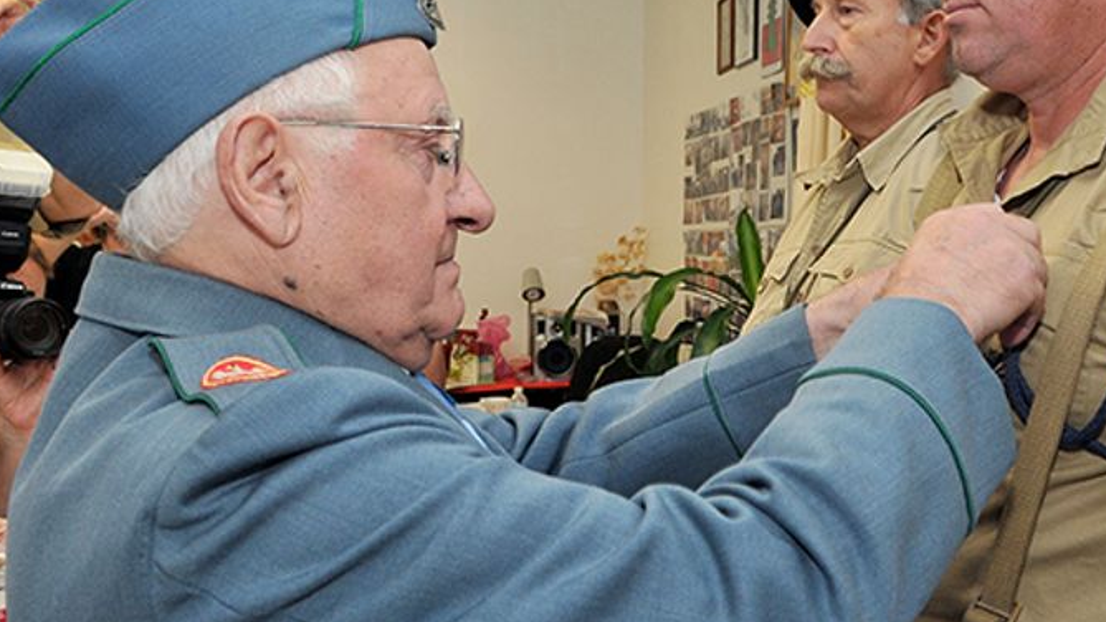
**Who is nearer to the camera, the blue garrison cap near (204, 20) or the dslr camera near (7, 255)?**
the blue garrison cap

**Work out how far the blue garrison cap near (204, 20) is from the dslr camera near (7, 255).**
roughly 132.1 centimetres

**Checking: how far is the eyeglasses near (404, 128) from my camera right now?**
roughly 118.5 centimetres

